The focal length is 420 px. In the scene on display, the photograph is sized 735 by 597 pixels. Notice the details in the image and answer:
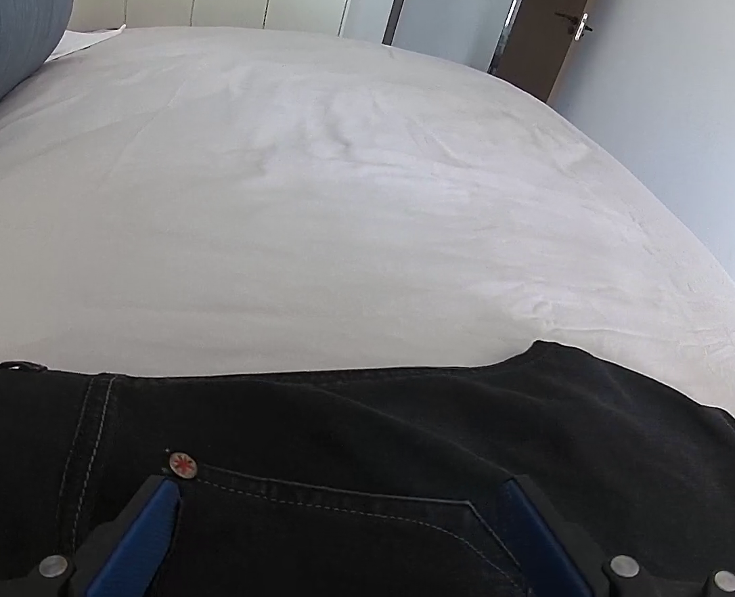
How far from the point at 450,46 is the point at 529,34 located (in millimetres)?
1112

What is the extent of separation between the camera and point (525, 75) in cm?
222.4

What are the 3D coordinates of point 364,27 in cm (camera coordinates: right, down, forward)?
(1.5, -186.0, 239.6)

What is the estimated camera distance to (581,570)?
0.207 ft

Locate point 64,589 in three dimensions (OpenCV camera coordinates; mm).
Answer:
(-58, 53, 48)

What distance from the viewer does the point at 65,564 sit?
0.054 m

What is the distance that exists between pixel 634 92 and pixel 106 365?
2.233 m

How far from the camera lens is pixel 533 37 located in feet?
6.809

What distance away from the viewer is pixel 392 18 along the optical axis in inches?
94.75

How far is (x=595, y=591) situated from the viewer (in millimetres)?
56

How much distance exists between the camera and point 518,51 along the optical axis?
227.7cm

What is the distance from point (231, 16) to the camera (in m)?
1.862

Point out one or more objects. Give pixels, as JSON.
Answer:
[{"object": "red rivet", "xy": [182, 463]}, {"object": "white bed", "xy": [306, 198]}]
